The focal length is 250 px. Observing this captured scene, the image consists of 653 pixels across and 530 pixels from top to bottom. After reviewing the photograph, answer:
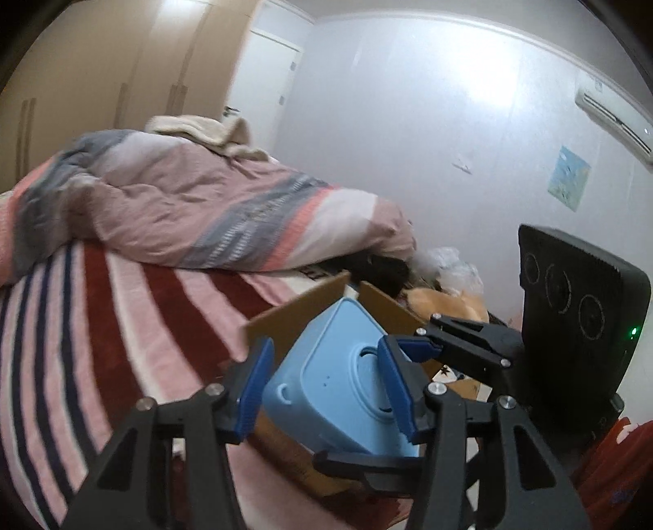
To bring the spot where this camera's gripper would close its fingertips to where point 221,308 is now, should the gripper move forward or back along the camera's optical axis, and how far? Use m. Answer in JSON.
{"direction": "forward", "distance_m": 0.295}

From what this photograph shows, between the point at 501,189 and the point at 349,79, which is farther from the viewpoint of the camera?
the point at 349,79

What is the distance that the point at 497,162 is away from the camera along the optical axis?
1.393m

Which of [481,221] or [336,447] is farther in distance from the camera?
[481,221]

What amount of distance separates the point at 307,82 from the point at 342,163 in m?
1.188

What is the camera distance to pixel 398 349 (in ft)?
0.340

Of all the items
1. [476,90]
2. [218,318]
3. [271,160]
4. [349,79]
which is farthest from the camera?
[349,79]

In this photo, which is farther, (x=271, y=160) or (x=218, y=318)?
(x=271, y=160)

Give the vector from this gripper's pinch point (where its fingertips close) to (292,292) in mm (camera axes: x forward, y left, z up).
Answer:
(400, 70, -1)

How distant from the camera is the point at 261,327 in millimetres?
202

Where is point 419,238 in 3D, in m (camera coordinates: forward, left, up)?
(1.972, -0.790, 0.312)

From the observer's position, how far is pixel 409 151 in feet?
5.975

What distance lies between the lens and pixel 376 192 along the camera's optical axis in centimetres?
211.8

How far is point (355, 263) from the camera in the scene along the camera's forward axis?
0.617 meters

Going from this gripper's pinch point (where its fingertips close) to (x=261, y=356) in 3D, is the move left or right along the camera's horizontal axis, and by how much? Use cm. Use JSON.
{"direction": "left", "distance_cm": 2.6}

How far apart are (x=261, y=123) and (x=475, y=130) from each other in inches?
90.13

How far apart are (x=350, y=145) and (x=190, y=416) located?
2476mm

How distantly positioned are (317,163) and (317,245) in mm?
2175

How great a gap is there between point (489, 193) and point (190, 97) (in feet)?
7.853

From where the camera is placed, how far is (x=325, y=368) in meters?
0.094

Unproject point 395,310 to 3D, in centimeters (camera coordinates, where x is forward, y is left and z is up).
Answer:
(26.3, -7.7, -3.7)

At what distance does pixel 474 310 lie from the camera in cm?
52.0

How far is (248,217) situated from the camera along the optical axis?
561 mm

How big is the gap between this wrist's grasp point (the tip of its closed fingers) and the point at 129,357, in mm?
338

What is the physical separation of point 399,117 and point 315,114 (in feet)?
3.223

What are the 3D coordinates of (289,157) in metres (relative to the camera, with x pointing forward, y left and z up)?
(2.667, 0.416, 1.382)

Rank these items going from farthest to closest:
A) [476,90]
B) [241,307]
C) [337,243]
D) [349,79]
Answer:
[349,79], [476,90], [337,243], [241,307]
